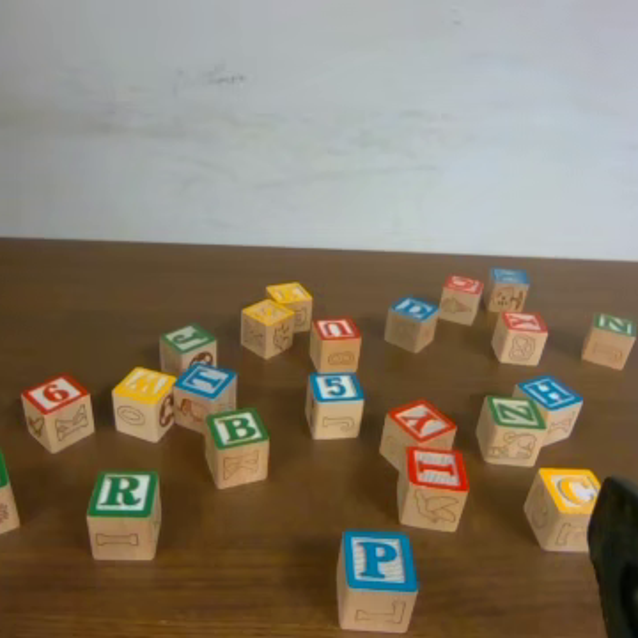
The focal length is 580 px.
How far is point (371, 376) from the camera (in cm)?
42.6
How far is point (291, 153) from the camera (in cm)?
57.4
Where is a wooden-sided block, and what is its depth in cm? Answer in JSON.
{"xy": [564, 488], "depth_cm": 29.6}
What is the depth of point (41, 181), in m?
0.588
